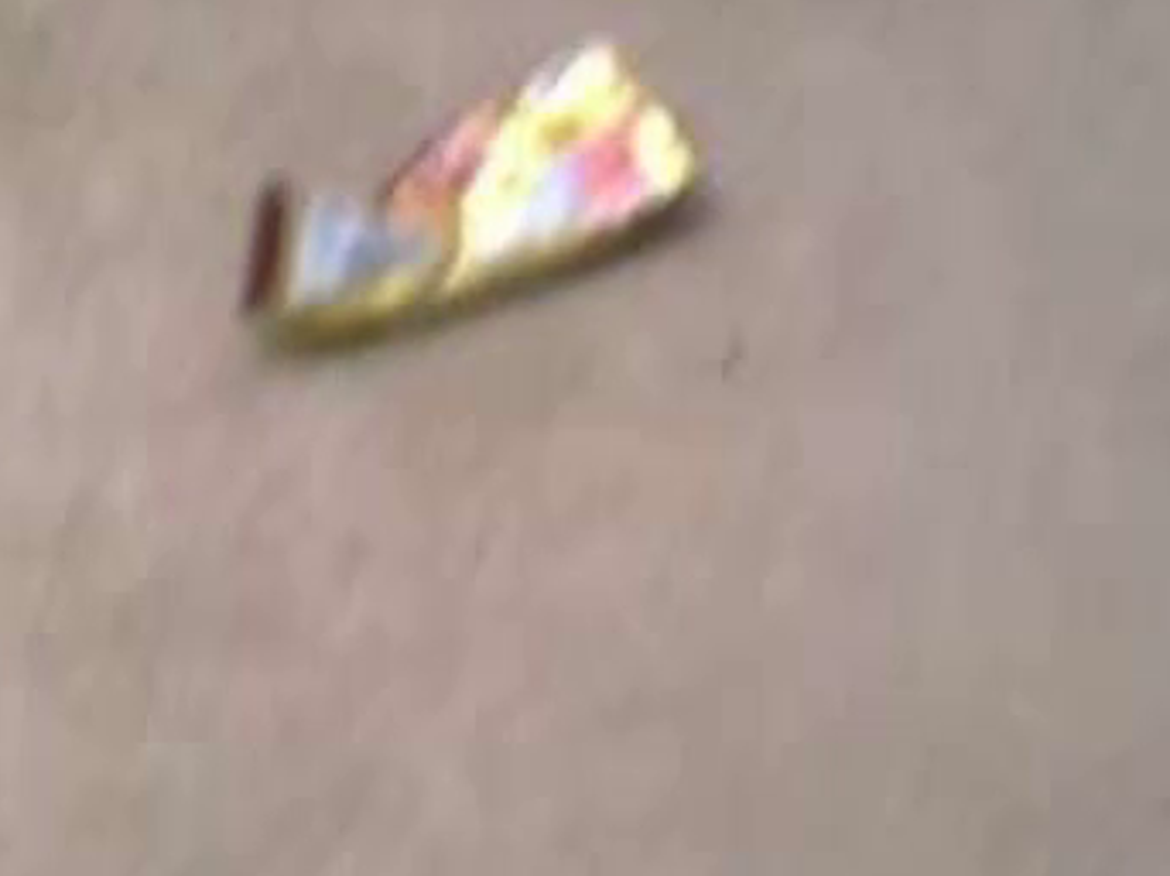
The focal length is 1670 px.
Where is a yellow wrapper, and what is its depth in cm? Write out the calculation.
Position in the image: (559, 172)
Endpoints: (246, 305), (670, 115)
Size in the image = √((670 − 246)² + (305 − 115)²) = 465 px
Real size ≈ 21.7 cm
Distance from the camera = focal length × real size ÷ size in the image = 1670 × 21.7 ÷ 465 = 77.9 cm
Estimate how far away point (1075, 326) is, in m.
0.720
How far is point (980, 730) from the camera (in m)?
0.576
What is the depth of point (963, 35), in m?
0.877
